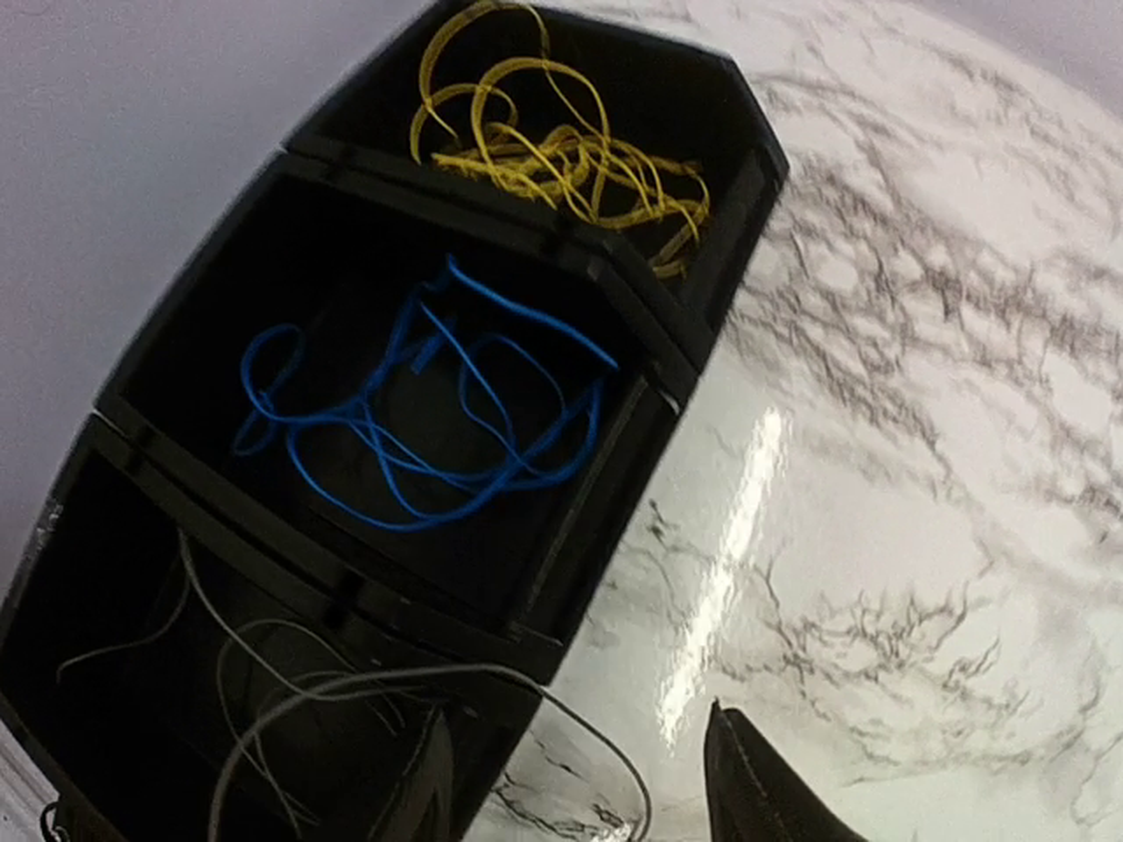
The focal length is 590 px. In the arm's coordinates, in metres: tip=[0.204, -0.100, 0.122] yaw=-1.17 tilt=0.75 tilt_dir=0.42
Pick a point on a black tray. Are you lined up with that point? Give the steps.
Black tray: at (130, 737)
Spot straight below the gripper: (584, 677)
Error right in the picture ≈ -0.182 m
Error up in the picture ≈ -0.040 m
Picture right, in the arm's axes = (cos(yaw), sin(yaw)) = (cos(-1.17), sin(-1.17)) = (0.390, -0.921)
Picture up, in the arm's axes = (-sin(yaw), cos(yaw)) = (0.921, 0.390)
Move = error right × picture right + error up × picture up = -0.182 × (0.390, -0.921) + (-0.040) × (0.921, 0.390) = (-0.108, 0.152) m
New position = tip + move = (0.204, -0.100) + (-0.108, 0.152) = (0.096, 0.052) m
Length of the move = √((-0.108)² + 0.152²) = 0.186 m
Lined up (within 0.02 m)? 0.186 ≥ 0.02, so no
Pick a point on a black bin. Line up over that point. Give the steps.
Black bin: at (321, 249)
Spot straight below the gripper: (584, 677)
Error right in the picture ≈ -0.106 m
Error up in the picture ≈ 0.167 m
Picture right, in the arm's axes = (cos(yaw), sin(yaw)) = (cos(-1.17), sin(-1.17)) = (0.390, -0.921)
Picture up, in the arm's axes = (-sin(yaw), cos(yaw)) = (0.921, 0.390)
Move = error right × picture right + error up × picture up = -0.106 × (0.390, -0.921) + 0.167 × (0.921, 0.390) = (0.112, 0.163) m
New position = tip + move = (0.204, -0.100) + (0.112, 0.163) = (0.316, 0.063) m
Length of the move = √(0.112² + 0.163²) = 0.198 m
Already lined up (within 0.02 m)? 0.198 ≥ 0.02, so no
